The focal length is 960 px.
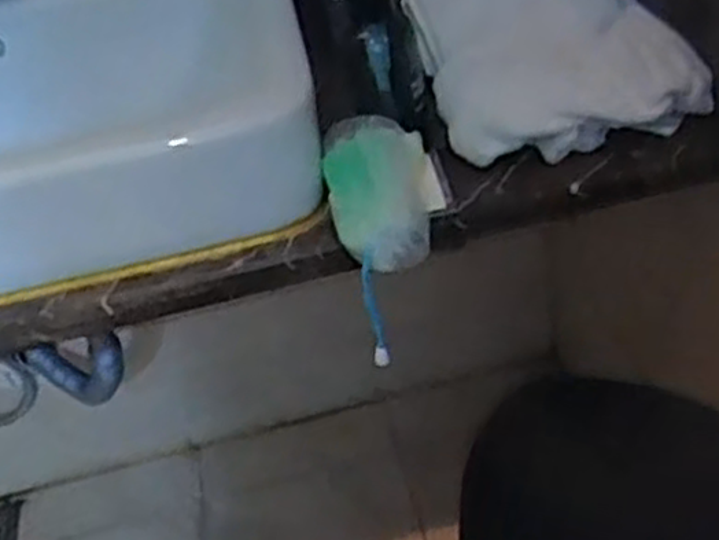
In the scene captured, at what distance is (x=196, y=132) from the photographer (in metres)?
0.68

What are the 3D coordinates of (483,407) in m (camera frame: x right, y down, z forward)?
(0.196, 0.216, 1.491)

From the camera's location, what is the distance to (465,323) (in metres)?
1.44

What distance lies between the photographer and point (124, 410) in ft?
4.52

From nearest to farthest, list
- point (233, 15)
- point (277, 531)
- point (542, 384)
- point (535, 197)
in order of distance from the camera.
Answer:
1. point (542, 384)
2. point (535, 197)
3. point (233, 15)
4. point (277, 531)

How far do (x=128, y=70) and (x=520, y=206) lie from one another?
415 mm

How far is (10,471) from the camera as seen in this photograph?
4.715 ft

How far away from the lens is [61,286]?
71.6cm

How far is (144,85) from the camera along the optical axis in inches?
36.50

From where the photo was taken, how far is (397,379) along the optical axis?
145.4cm

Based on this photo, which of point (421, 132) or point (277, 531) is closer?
point (421, 132)

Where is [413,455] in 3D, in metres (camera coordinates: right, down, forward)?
(0.085, 0.286, 1.469)

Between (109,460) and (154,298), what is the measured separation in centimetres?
82.0

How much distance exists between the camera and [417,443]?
147.1cm

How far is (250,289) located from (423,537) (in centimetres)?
65.2

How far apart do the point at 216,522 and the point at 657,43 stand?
2.985 feet

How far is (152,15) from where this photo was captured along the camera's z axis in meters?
0.89

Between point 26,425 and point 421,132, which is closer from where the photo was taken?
point 421,132

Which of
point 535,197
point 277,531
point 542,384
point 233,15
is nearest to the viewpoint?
point 542,384

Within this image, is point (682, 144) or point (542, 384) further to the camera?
point (682, 144)

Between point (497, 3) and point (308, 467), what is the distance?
2.623ft

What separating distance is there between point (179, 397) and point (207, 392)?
41 mm

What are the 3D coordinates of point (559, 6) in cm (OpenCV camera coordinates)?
(16.7, -21.9, 80.1)
